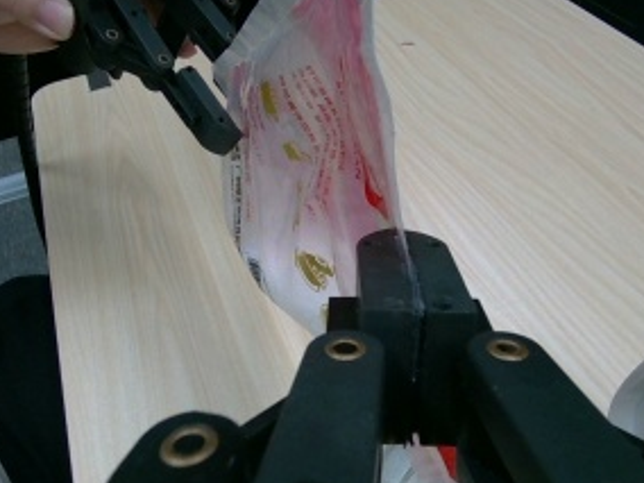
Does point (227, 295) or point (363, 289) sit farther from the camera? Point (227, 295)
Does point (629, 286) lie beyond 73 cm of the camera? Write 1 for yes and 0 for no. 0
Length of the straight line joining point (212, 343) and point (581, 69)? About 43.4 cm
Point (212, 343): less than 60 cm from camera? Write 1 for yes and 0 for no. 1
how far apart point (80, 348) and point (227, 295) About 9.8 cm
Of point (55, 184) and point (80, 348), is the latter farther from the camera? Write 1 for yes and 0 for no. 0
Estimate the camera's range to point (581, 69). About 47.3 cm
